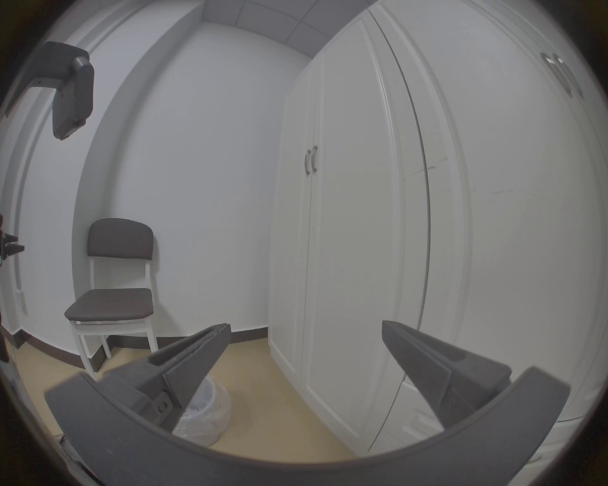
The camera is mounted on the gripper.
The point at (290, 334) to the point at (345, 285), how far in cm?
Answer:
around 42.9 cm
What's the camera depth reading for the point at (345, 285) in cm?
Answer:
around 43.2 cm
Find the depth of the point at (312, 318). (Unit: cm)
Answer:
around 55.1 cm
If you measured straight from the point at (312, 318) to the point at (262, 189) with a ruler, what would you get in cm?
Answer:
around 91.6 cm
